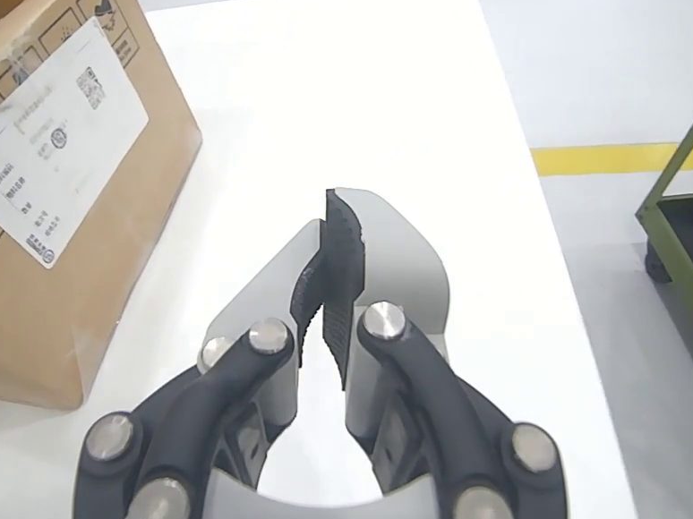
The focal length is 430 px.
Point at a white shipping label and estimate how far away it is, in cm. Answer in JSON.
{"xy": [38, 161], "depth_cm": 21.3}
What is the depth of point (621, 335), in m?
0.805
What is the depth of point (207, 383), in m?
0.072
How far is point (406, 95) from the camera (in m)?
0.381
